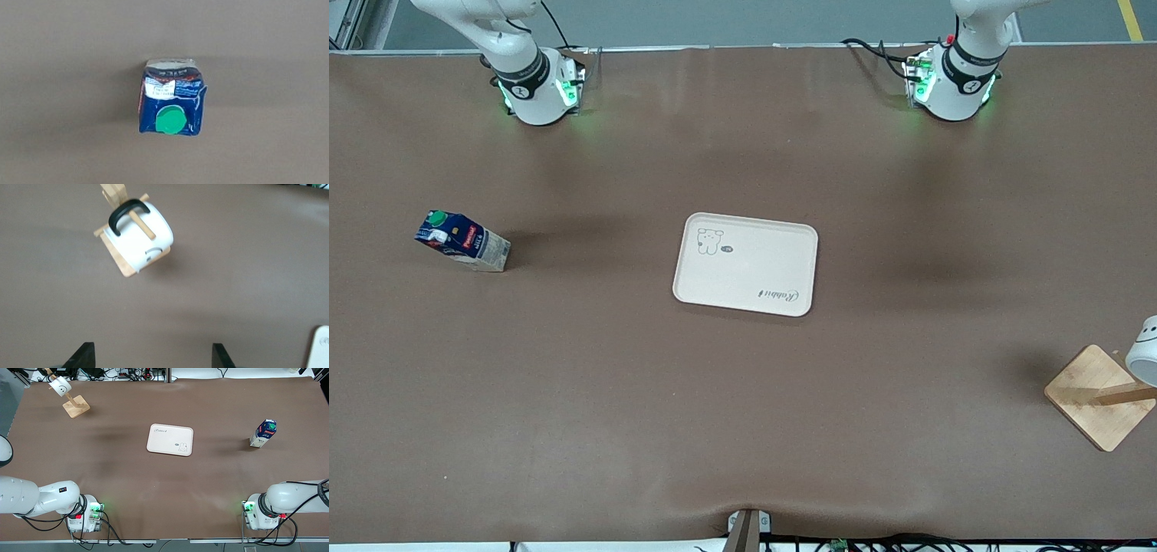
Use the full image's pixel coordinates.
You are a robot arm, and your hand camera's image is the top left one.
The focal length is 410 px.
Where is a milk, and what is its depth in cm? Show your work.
Position in the image: (171, 97)
Opposite edges: (140, 94), (203, 98)
Size in pixels = √((203 − 140)² + (98 − 94)²) = 63 px
Physical size ≈ 7.0 cm
Distance = focal length × physical size / size in pixels = 410 × 7.0 / 63 = 45.6 cm
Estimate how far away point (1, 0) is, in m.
0.630
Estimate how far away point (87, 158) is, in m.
0.676
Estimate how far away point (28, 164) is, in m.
0.678
